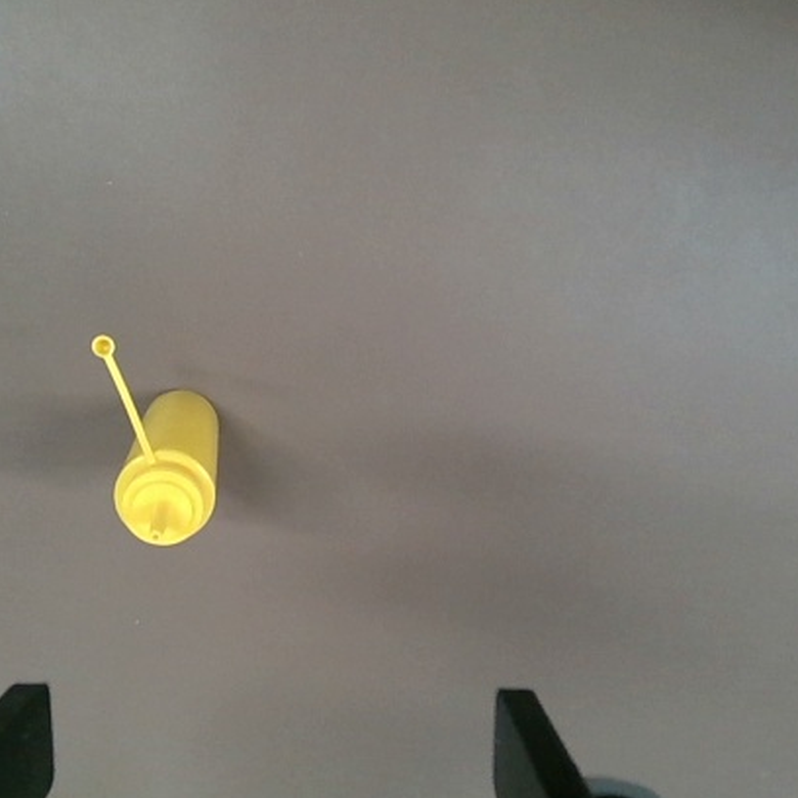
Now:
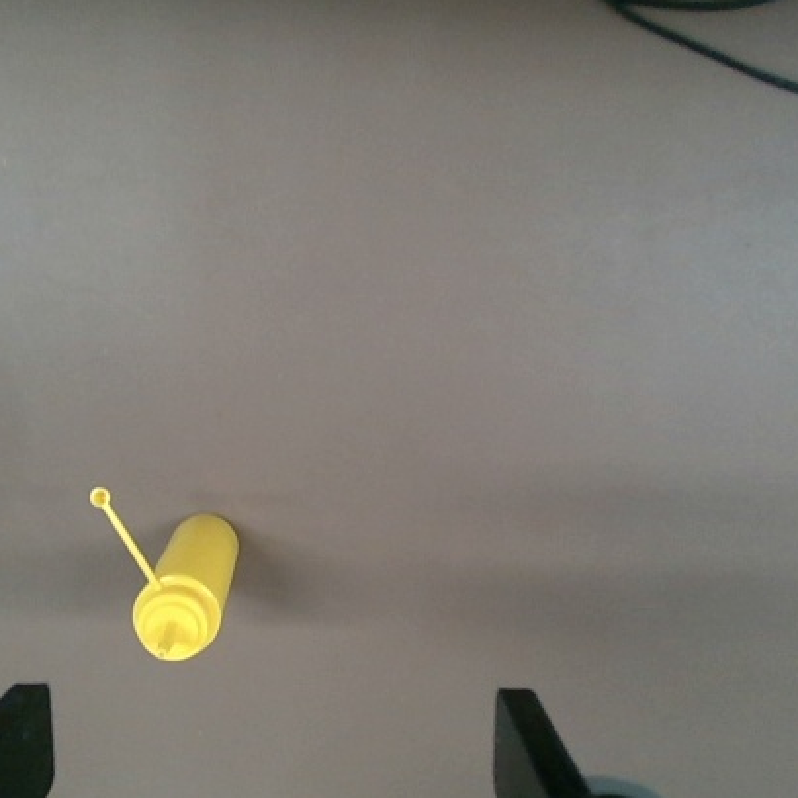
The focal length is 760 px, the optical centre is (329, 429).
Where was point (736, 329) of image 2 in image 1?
[771, 307]
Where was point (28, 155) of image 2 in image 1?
out of view
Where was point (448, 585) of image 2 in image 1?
[428, 512]
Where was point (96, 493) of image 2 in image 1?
[99, 341]
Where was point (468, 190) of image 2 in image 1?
[548, 94]
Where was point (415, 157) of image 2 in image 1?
[502, 42]
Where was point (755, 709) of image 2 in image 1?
[686, 678]
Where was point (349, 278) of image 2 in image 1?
[400, 162]
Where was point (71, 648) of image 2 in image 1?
[9, 509]
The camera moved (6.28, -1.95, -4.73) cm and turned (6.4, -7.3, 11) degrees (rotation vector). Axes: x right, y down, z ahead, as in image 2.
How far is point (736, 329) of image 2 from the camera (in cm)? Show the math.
In image 1: (771, 307)
Lens distortion: small
Corrected for the turn = (771, 307) rotated by (-6.4, 7.3, -11) degrees = (875, 289)
Shift in x = 875 - 736 = 139 px
Pixels from centre = 875 - 329 = 546 px
Depth = (focal length * move right - pixels from centre * move ahead) / shift = (760 * 6.28 - 546 * (-4.73)) / 139 = (4772.8 - (-2582.58)) / 139 = 7355.38 / 139 = 52.9 cm
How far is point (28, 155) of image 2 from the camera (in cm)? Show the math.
In image 1: out of view, so can't triangulate
Estimated depth: about 50.9 cm
